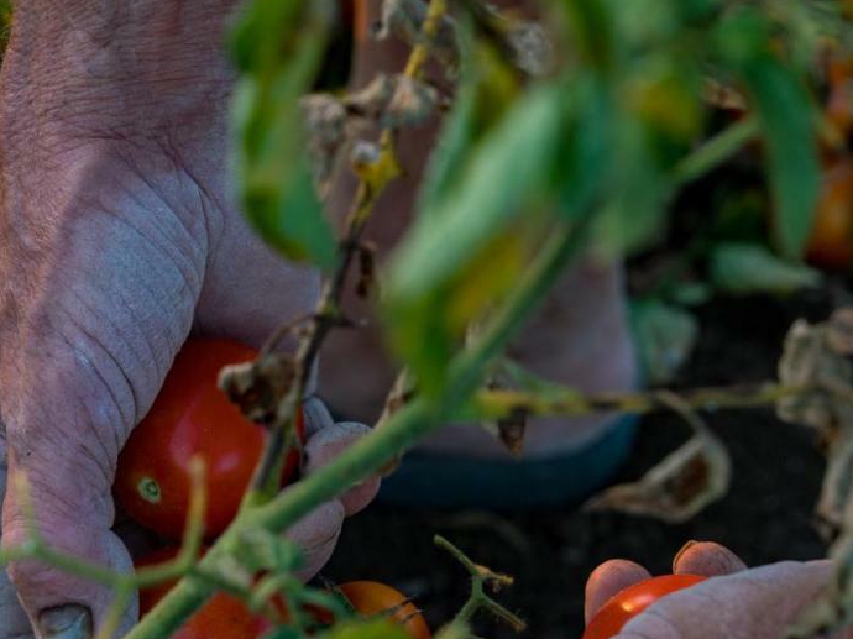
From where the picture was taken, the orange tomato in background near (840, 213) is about 123.1 centimeters away.
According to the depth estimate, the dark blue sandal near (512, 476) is 111.9 centimeters from the camera.
